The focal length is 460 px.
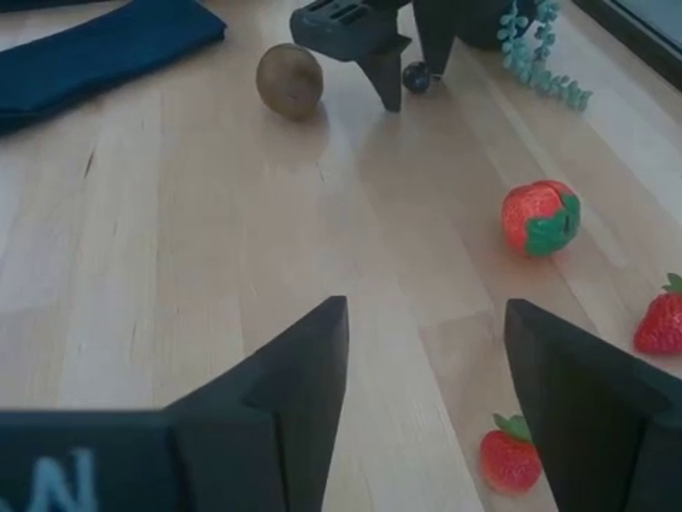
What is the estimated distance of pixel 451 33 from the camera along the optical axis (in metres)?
0.375

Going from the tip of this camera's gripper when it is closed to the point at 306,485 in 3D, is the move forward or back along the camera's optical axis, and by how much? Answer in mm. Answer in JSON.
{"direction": "back", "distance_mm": 25}

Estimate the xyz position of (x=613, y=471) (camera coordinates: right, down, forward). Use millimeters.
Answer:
(38, 30, 61)

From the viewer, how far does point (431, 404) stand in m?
0.221

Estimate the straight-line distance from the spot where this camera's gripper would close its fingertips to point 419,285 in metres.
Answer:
0.160

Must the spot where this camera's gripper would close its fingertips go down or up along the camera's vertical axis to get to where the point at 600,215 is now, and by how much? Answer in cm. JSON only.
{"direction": "up", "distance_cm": 4.5}

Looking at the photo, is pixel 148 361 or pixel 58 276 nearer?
pixel 148 361

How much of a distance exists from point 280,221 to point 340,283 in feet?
0.211

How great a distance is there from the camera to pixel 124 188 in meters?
0.336

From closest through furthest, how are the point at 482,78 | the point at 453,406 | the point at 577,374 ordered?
1. the point at 577,374
2. the point at 453,406
3. the point at 482,78

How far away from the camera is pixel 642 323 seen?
0.229m

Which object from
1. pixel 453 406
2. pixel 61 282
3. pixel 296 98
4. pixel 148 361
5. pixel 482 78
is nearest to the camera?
pixel 453 406

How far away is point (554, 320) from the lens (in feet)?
0.294

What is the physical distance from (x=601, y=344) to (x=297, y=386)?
0.173 ft

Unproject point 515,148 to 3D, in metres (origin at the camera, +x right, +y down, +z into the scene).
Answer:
(0.129, -0.080, 0.334)

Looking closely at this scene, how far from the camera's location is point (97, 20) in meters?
0.466

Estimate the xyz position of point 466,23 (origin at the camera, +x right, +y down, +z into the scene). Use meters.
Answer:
(0.113, -0.209, 0.407)

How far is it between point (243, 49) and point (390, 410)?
373mm

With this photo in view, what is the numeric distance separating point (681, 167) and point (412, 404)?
26.4 cm

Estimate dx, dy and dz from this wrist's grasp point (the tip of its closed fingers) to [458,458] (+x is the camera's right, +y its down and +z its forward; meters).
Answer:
(0.033, 0.073, 0.097)

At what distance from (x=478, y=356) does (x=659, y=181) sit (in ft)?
0.642

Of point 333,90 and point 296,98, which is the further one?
point 333,90

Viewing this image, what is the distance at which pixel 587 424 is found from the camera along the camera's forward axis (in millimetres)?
67

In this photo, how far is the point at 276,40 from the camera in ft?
1.501

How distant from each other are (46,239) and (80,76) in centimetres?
17.5

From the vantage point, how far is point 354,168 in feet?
1.088

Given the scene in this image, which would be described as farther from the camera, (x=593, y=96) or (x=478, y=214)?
(x=593, y=96)
